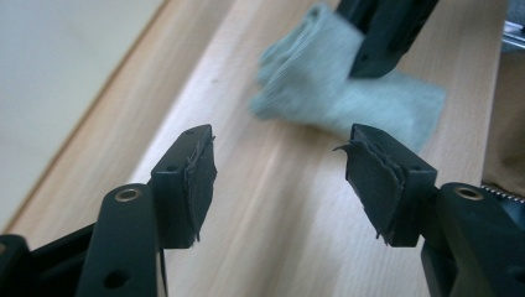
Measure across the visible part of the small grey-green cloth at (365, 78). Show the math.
Physical span ≈ 8.1 cm
Edges: (263, 54), (443, 96)
Span in pixels = √((443 - 263)² + (96 - 54)²) = 185 px
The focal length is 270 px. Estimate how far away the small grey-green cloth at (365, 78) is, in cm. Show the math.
Depth = focal length · physical span / span in pixels = 270 · 8.1 / 185 = 11.8 cm
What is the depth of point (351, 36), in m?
0.12
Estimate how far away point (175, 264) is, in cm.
13.0
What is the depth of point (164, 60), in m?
0.17
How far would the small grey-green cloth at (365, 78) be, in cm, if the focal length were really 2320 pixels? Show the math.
Depth = focal length · physical span / span in pixels = 2320 · 8.1 / 185 = 101.6 cm
